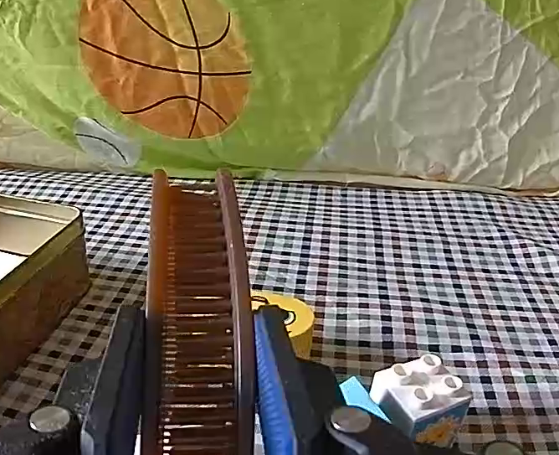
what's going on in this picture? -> a gripper is holding up a brown, comb-like thing with two side rails over a checked cloth, with a yellow round piece, a white studded block and an open tin around it.
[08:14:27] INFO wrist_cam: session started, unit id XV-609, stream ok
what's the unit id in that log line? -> it's XV-609
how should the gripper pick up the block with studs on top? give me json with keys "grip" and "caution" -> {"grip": "close the jaws on two opposite flat sides, below the studs", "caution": "put down whatever is already held first, and don't knock the things next to it"}
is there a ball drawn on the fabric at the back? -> yes, there's an orange basketball on it.
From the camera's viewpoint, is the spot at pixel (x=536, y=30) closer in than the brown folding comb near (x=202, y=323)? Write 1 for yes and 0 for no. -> 0
